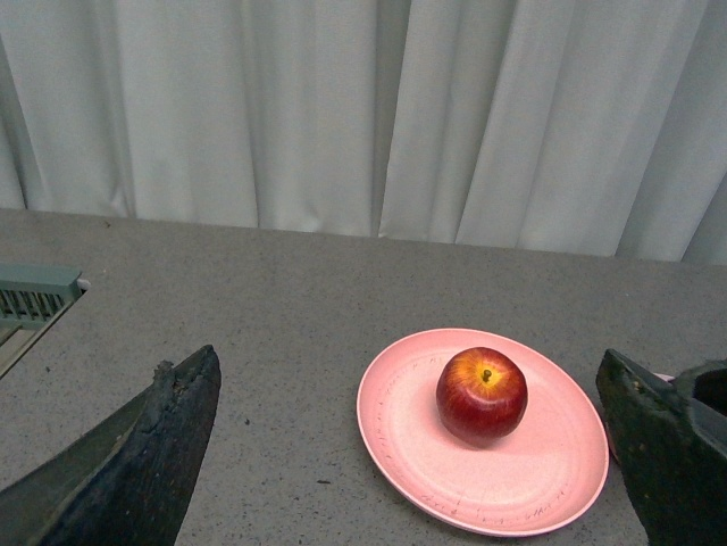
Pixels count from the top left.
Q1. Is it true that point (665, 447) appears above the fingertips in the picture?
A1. no

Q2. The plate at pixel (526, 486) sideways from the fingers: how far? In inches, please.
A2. 5.1 to the right

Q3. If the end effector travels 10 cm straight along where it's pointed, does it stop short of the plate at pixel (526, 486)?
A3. yes

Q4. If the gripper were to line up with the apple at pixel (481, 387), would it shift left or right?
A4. right

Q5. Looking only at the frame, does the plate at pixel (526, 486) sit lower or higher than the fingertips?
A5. lower

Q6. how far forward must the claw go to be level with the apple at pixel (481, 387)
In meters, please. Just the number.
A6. 0.206

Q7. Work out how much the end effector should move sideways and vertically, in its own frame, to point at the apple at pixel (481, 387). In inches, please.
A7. 3.5 to the right, 8.0 down

